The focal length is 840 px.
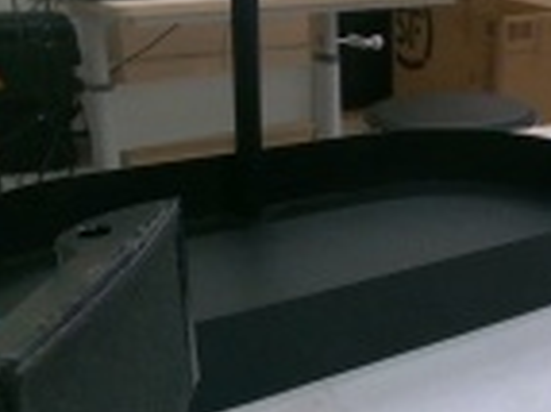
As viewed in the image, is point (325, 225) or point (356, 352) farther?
point (325, 225)

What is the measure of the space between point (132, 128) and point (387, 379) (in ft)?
5.654

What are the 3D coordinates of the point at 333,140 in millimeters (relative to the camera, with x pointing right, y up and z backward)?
(30, 32, -415)

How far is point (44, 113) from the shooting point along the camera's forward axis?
264.5 cm

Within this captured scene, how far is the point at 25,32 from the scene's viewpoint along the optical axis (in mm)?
2534

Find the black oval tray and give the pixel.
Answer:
[391, 252]

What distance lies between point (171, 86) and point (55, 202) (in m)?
1.610

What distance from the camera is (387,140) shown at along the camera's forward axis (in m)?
0.424

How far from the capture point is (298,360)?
0.836 feet

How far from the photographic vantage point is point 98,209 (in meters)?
0.375

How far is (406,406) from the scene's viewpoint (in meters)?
0.245

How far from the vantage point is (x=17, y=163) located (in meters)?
2.709

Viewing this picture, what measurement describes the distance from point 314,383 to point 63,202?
0.156 m

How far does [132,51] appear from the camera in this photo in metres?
2.397

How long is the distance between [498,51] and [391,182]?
1896 millimetres

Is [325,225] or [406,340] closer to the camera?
[406,340]

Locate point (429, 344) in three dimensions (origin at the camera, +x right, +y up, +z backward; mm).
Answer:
(52, -47, -277)
